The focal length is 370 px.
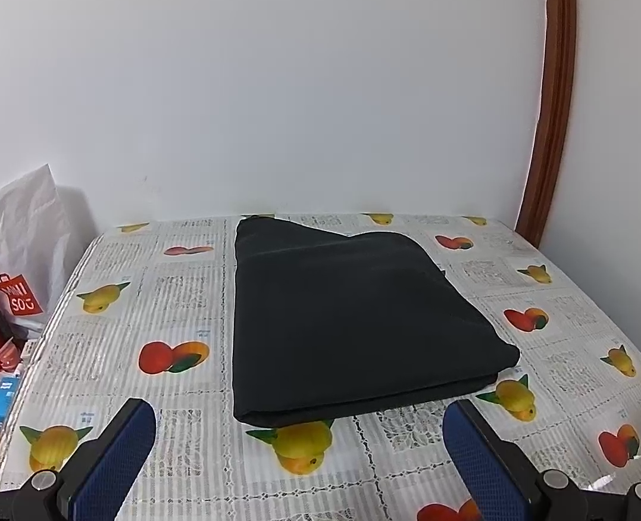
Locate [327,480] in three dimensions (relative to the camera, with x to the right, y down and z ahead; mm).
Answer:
(7, 180, 261)

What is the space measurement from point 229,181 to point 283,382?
0.464 m

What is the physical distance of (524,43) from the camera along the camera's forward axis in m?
0.624

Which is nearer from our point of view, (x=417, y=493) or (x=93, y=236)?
(x=417, y=493)

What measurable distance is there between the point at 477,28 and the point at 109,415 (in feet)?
2.918

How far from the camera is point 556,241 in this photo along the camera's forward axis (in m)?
0.749

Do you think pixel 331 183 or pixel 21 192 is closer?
pixel 21 192

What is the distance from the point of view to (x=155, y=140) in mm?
595

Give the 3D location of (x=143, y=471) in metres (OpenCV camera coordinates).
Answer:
(-0.150, 0.177, 0.245)

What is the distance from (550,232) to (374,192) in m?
0.457

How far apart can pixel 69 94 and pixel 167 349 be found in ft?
1.697

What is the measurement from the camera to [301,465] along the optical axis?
0.271m

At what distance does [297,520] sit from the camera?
0.228m

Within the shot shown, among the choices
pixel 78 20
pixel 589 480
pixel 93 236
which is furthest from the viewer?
pixel 93 236

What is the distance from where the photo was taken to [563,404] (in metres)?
0.334

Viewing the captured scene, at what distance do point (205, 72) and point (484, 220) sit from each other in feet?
2.197

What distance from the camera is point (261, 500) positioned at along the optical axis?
0.241m

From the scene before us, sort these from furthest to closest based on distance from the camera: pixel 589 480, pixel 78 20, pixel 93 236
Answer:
1. pixel 93 236
2. pixel 78 20
3. pixel 589 480

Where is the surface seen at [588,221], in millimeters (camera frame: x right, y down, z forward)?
(597, -104, 652)

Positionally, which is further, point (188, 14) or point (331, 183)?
point (331, 183)

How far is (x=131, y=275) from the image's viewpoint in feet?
1.639

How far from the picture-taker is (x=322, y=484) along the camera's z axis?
258mm

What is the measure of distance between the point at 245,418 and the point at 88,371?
0.201 m
